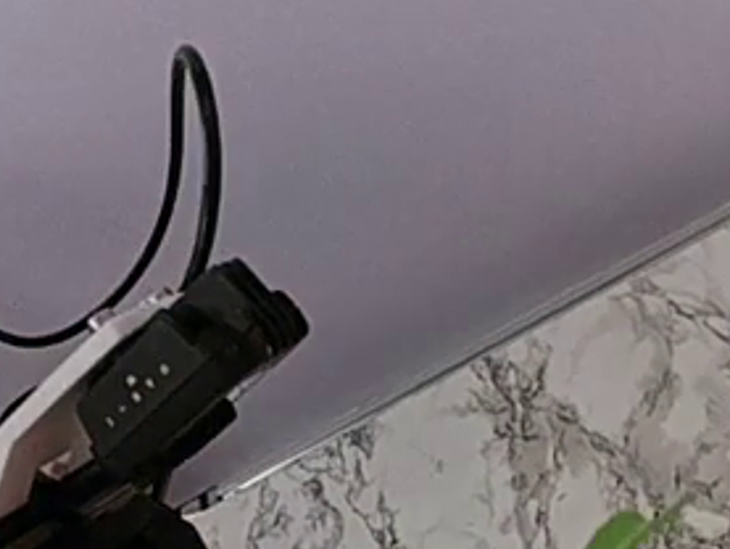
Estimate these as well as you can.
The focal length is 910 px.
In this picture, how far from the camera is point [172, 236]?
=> roughly 701 millimeters
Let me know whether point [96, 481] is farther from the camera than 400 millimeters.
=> no
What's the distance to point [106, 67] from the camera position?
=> roughly 642 millimeters
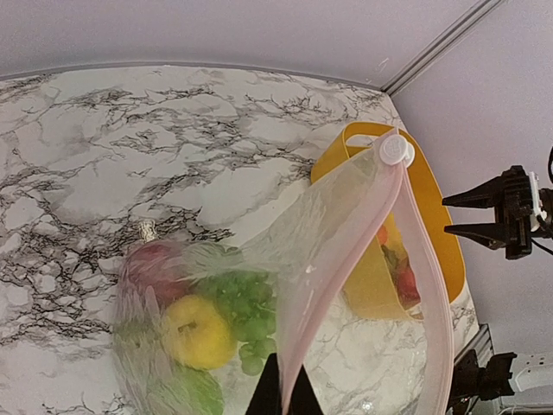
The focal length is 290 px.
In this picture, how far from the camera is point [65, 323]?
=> roughly 255 millimeters
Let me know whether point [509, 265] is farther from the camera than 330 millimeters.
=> yes
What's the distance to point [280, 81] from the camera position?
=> roughly 556 millimeters
